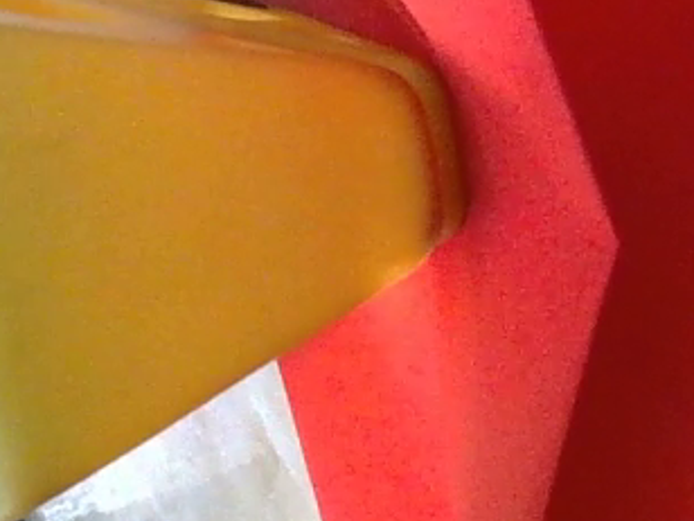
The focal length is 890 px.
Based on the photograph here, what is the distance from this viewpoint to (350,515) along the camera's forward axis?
0.117 meters

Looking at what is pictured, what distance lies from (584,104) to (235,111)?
0.026 meters

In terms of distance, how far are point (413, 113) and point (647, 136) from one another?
0.017 m

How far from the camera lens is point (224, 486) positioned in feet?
0.568

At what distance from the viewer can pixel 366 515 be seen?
0.113 m

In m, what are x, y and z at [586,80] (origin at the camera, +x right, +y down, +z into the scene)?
(0.018, -0.014, 0.067)

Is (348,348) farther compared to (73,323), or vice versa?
(348,348)

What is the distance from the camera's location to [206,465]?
0.180 m

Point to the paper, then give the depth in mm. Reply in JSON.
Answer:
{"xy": [686, 100], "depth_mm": 60}

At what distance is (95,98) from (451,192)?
2.9 cm

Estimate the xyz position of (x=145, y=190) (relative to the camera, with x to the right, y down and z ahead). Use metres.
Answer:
(-0.013, -0.004, 0.059)

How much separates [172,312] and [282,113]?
15 millimetres

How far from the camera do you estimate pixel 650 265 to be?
0.066m

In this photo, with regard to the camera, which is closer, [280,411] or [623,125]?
[623,125]

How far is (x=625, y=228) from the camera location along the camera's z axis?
6.7 cm

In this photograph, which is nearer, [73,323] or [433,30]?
[73,323]

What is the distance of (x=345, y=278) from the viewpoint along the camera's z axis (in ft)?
0.215

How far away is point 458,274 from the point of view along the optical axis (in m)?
0.084
